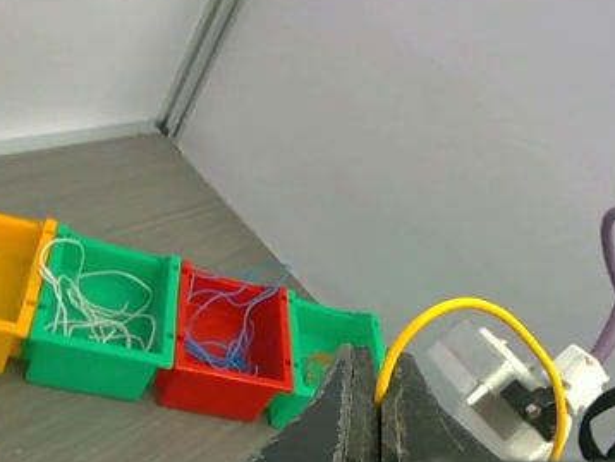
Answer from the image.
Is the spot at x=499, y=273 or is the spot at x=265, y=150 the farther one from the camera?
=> spot at x=265, y=150
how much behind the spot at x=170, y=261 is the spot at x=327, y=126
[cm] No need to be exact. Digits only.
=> 17
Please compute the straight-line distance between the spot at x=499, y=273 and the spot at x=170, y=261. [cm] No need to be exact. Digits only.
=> 38
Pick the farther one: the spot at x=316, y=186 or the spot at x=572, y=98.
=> spot at x=316, y=186
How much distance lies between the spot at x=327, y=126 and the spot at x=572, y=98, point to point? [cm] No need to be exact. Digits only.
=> 32
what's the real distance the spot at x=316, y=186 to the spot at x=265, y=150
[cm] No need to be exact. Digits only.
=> 10
